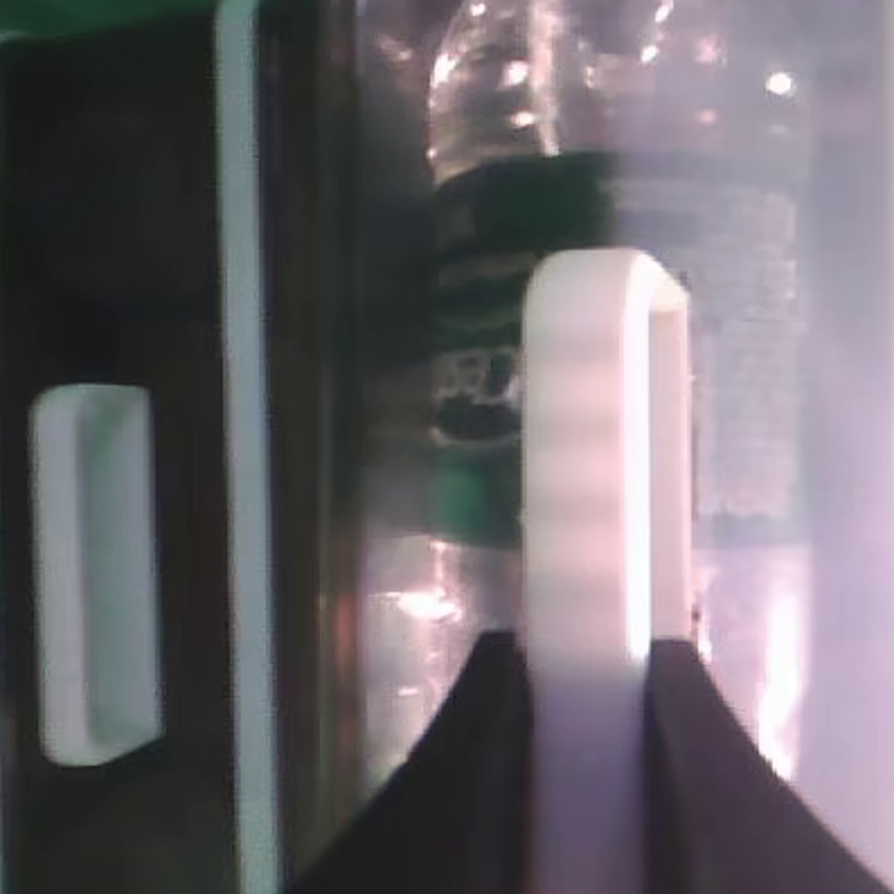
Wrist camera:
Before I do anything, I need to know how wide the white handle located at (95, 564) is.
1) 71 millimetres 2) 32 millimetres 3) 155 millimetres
2
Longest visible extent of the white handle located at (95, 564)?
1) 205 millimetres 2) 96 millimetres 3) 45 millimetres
2
